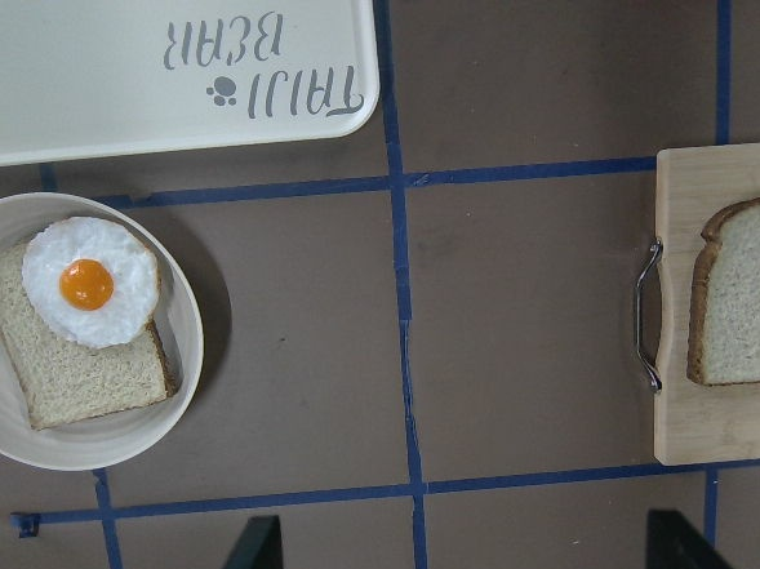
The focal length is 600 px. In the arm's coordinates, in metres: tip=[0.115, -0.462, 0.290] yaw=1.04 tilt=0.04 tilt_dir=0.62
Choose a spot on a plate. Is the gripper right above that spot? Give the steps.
Plate: at (81, 445)
Spot straight below the gripper: (419, 337)
Error right in the image: about -0.252 m
Error up in the image: about -0.071 m
Image right, in the arm's axes = (cos(yaw), sin(yaw)) = (cos(1.04), sin(1.04)) = (0.506, 0.862)
Image up, in the arm's axes = (-sin(yaw), cos(yaw)) = (-0.862, 0.506)
Move = error right * image right + error up * image up = -0.252 * (0.506, 0.862) + (-0.071) * (-0.862, 0.506) = (-0.066, -0.253) m
Goal = tip + move = (0.115, -0.462) + (-0.066, -0.253) = (0.049, -0.715) m
Length of the move = sqrt((-0.066)^2 + (-0.253)^2) = 0.261 m
Lined up (within 0.02 m)? 0.261 >= 0.02, so no
